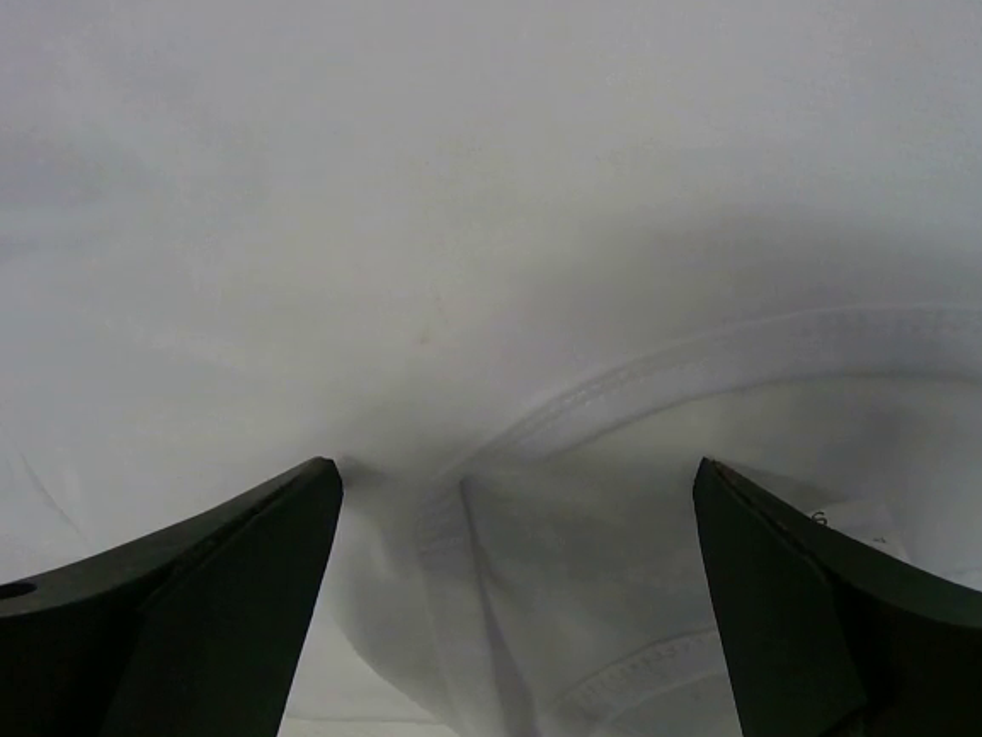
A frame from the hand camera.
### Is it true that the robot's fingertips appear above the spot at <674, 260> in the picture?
No.

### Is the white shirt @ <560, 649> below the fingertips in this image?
Yes.

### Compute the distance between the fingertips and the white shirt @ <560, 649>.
About 55 mm.

